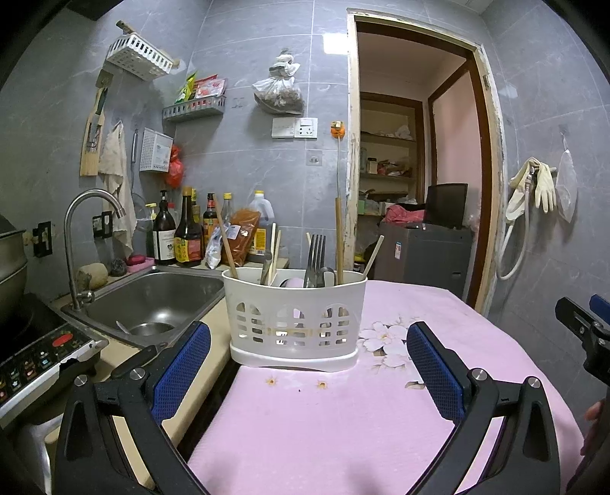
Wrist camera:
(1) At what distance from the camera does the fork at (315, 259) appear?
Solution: The camera sees the fork at (315, 259) at a depth of 0.275 metres.
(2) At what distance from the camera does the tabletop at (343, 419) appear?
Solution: The camera sees the tabletop at (343, 419) at a depth of 0.208 metres.
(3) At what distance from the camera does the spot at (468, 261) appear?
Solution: The camera sees the spot at (468, 261) at a depth of 1.226 metres.
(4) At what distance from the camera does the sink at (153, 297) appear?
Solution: The camera sees the sink at (153, 297) at a depth of 0.625 metres.
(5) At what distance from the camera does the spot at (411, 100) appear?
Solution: The camera sees the spot at (411, 100) at a depth of 1.740 metres.
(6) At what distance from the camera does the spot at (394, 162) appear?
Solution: The camera sees the spot at (394, 162) at a depth of 2.019 metres.
